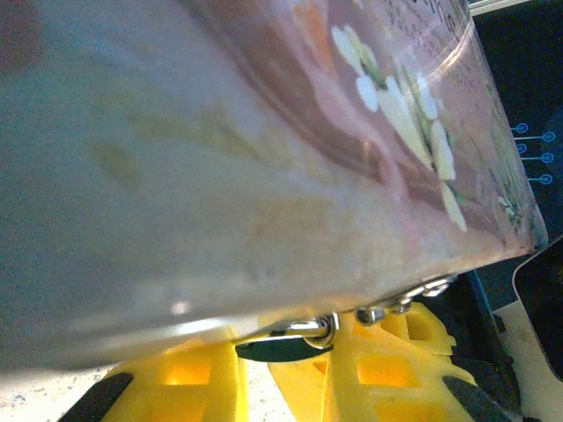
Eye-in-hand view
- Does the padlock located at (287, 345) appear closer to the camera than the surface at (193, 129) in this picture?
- No.
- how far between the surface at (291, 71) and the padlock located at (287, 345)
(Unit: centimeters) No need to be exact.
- 6 centimeters or so.
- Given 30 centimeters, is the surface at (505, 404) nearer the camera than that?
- Yes.
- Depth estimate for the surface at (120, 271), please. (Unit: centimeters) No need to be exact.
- Roughly 4 centimeters.
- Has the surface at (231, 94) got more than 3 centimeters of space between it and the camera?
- Yes.
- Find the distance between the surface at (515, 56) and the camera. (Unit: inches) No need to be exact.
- The surface at (515, 56) sits about 25 inches away.
